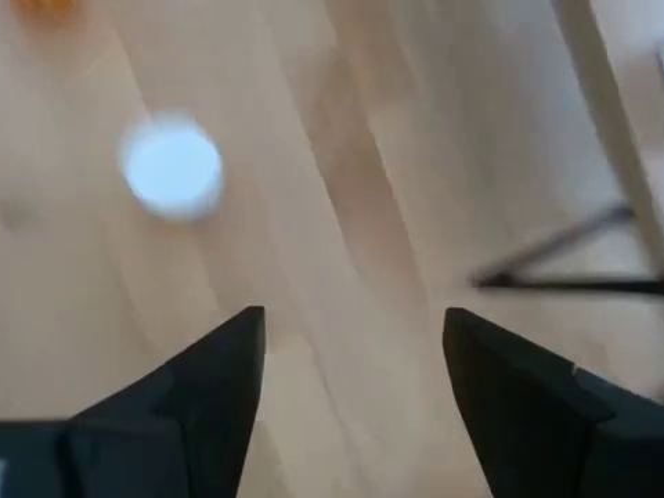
nearer item, pixel <490, 386> vs pixel <61, 235>: pixel <490, 386>
farther object (pixel <219, 271> | pixel <562, 370>): pixel <219, 271>
depth at pixel <383, 192> (mm): 322
